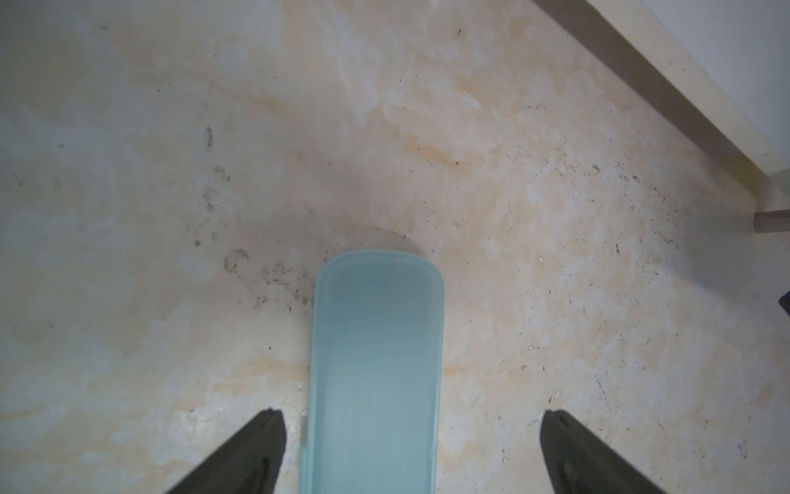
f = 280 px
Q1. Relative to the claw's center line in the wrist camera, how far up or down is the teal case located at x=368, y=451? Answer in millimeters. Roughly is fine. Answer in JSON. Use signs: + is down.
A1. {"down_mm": 79}

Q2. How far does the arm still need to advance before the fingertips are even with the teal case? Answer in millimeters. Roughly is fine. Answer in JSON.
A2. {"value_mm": 36}

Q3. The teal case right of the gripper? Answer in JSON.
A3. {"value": false}

